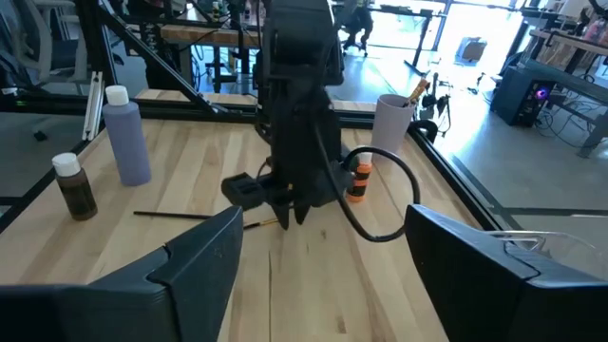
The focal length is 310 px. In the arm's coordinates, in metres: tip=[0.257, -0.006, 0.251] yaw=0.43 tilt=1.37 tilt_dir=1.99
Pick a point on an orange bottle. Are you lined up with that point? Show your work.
Orange bottle: at (355, 194)
Where the gripper would land, going straight down: below the picture
Offset right in the picture ≈ 0.094 m
Offset up in the picture ≈ 0.346 m
Picture right, in the arm's axes = (cos(yaw), sin(yaw)) = (cos(0.43), sin(0.43)) = (0.909, 0.417)
Picture up, in the arm's axes = (-sin(yaw), cos(yaw)) = (-0.417, 0.909)
Move = offset right × picture right + offset up × picture up = 0.094 × (0.909, 0.417) + 0.346 × (-0.417, 0.909) = (-0.059, 0.354) m
Goal = tip + move = (0.257, -0.006) + (-0.059, 0.354) = (0.198, 0.348) m
Distance to move = √((-0.059)² + 0.354²) = 0.359 m
Lined up (within 0.02 m)? 0.359 ≥ 0.02, so no
